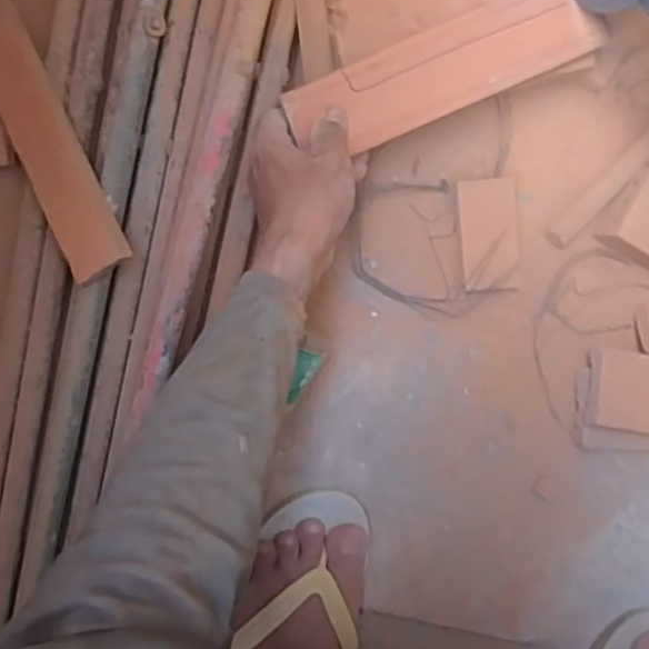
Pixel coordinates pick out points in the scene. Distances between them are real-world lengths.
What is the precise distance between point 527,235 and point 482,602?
31.2cm

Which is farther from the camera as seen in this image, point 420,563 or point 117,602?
point 420,563

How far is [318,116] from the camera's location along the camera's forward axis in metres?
0.470

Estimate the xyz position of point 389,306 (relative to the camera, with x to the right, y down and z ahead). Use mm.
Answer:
(48, -17, 568)

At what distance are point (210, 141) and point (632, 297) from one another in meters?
0.385

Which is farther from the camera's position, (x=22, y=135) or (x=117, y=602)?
(x=22, y=135)

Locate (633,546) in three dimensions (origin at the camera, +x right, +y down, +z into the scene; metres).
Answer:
(0.255, 0.186, 0.621)

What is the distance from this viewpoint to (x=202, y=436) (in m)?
0.368

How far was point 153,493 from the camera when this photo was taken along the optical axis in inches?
13.30

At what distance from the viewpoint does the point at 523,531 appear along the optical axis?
599 millimetres

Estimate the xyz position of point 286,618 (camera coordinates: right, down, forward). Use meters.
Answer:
(-0.035, 0.228, 0.536)

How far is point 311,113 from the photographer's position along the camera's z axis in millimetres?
471

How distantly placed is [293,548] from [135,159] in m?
0.330

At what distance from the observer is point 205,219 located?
45.7 centimetres

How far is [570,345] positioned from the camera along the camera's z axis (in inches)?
23.51

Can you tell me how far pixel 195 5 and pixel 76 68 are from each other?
10.1 cm

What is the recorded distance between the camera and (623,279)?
0.604 m

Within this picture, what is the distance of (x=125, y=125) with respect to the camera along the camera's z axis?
18.13 inches

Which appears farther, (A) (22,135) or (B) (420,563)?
(B) (420,563)

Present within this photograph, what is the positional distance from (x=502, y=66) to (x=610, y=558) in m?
0.418

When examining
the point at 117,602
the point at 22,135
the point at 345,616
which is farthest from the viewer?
the point at 345,616

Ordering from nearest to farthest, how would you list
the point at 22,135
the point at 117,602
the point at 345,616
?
1. the point at 117,602
2. the point at 22,135
3. the point at 345,616

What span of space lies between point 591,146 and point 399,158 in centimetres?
15.8
